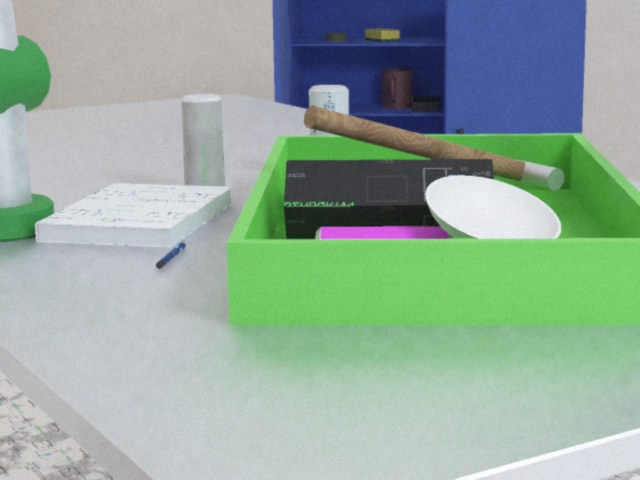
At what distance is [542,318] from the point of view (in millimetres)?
1121

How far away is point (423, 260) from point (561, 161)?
24.44 inches

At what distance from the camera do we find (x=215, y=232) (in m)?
1.486

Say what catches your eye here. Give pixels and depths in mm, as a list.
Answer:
- book (135, 215): 1478 mm
- hammer (428, 146): 1454 mm

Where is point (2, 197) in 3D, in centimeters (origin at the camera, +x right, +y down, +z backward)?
(-36.4, -4.9, -146.5)

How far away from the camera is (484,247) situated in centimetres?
110.8

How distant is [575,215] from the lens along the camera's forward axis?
153.2cm

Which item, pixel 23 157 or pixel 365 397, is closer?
pixel 365 397

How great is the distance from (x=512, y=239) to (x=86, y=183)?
84.0cm

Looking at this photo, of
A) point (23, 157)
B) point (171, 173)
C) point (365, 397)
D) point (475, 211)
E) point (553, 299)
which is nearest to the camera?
point (365, 397)

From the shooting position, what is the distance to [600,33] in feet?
15.641

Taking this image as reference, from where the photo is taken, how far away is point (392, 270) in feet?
3.663

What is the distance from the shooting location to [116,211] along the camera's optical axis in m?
1.501

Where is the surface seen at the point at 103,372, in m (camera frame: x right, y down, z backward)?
(-0.173, 0.106, -1.017)

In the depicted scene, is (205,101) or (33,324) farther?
(205,101)

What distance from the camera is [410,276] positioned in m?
1.117

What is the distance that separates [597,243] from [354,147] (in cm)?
62.7

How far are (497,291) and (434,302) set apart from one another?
2.20 inches
